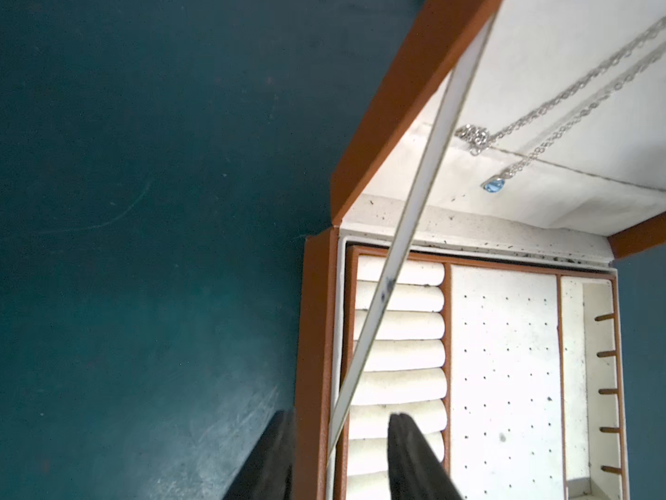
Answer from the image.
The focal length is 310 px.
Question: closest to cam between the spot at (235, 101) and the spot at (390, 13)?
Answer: The spot at (235, 101).

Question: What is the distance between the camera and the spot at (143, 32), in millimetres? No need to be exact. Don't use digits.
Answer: One hundred ninety-five millimetres.

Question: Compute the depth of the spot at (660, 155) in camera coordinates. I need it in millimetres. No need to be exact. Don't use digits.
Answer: One hundred forty-nine millimetres.

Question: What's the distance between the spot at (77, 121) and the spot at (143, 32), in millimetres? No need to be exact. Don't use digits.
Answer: Sixty-four millimetres.

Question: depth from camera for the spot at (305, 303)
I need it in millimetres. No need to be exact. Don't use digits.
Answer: One hundred ninety-six millimetres.

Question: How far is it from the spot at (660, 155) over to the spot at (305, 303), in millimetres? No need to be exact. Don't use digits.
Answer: One hundred ninety-nine millimetres.

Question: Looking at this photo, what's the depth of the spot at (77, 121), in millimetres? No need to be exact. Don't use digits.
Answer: One hundred eighty millimetres.

